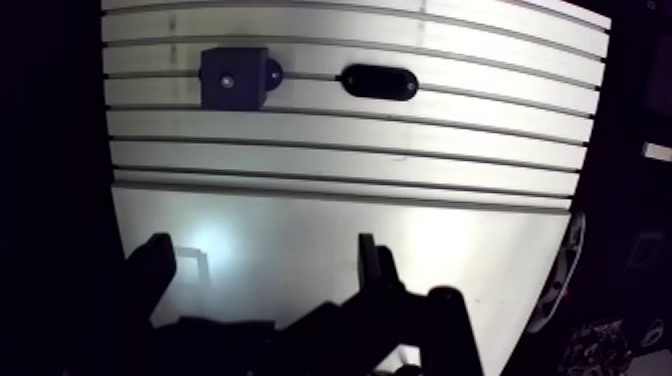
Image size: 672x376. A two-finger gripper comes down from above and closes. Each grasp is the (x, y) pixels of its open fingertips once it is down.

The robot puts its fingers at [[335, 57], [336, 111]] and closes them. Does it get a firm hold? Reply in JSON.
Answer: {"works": false, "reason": "misses"}

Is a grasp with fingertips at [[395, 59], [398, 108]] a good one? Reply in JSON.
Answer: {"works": true}

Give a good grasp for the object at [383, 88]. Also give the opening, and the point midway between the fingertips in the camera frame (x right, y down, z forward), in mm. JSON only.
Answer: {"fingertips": [[379, 104], [382, 60]], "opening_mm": 62, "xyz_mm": [67, -158, 506]}

